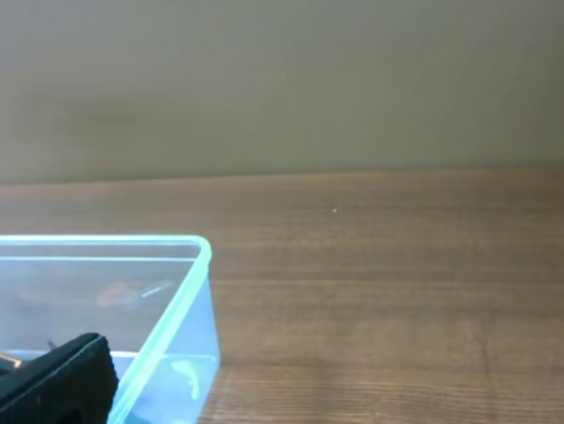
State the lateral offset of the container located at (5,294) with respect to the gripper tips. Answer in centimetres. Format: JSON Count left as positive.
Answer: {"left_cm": 25.0}
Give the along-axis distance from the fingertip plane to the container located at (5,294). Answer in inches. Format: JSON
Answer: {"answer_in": 8.1}
